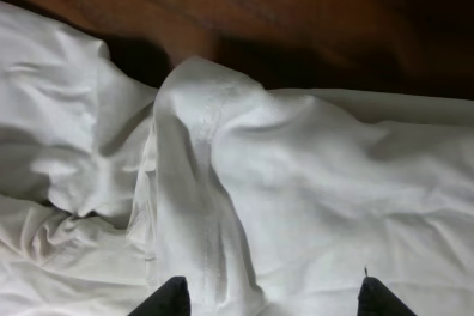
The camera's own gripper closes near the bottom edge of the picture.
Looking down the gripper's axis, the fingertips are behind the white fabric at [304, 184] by 7.2 cm.
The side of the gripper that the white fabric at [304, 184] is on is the right.
